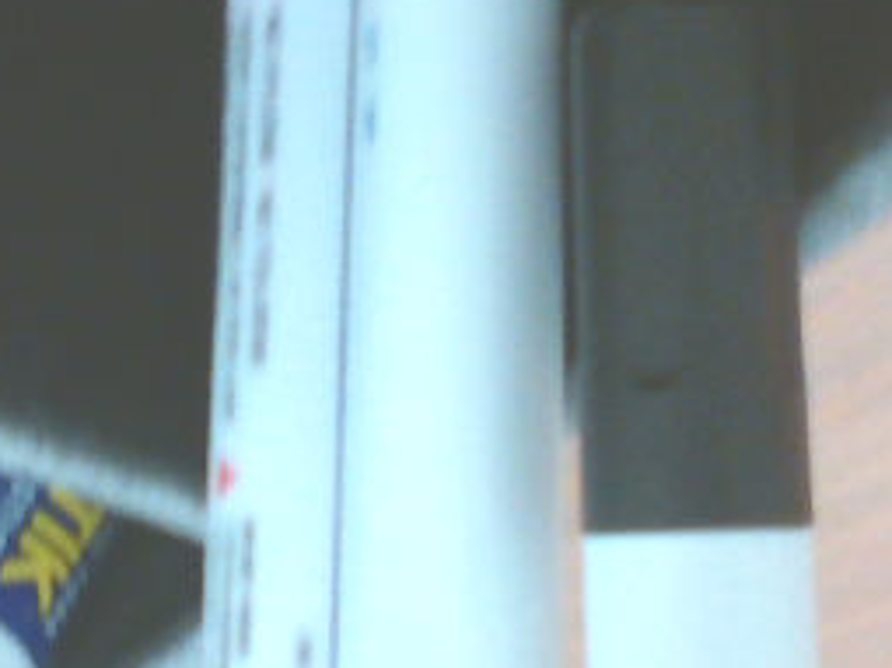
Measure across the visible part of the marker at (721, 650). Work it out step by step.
Actual size ~ 1.3 cm
Opposite edges: (587, 656), (818, 646)
Size in pixels = sqrt((818 - 587)**2 + (656 - 646)**2) = 231 px
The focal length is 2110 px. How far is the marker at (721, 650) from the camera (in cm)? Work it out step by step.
Distance from the camera = focal length * actual size / size in pixels = 2110 * 1.3 / 231 = 11.9 cm
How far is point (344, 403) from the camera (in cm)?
14.5
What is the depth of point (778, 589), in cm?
12.4
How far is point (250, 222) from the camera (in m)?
0.150
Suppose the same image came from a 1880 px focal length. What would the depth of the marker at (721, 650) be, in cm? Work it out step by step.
Distance from the camera = focal length * actual size / size in pixels = 1880 * 1.3 / 231 = 10.6 cm
